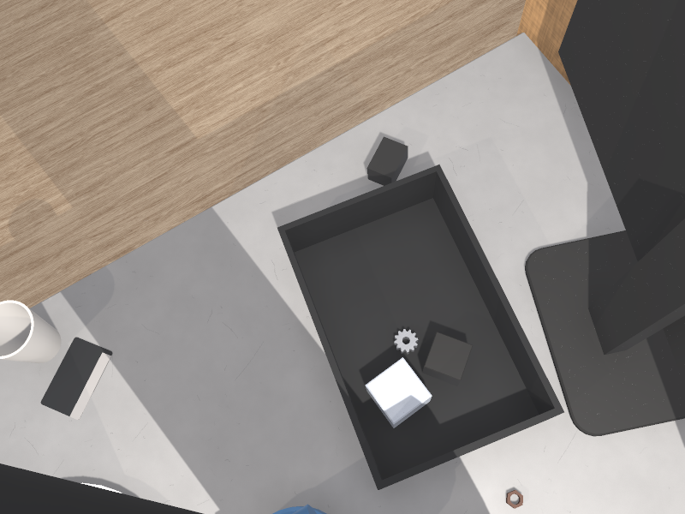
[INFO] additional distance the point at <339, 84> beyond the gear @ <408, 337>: 43.5 inches
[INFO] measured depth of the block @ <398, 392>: 26.7 inches
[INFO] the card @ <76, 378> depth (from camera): 30.1 inches
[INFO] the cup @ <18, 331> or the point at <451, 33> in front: the cup @ <18, 331>
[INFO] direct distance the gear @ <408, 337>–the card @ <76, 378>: 15.6 inches
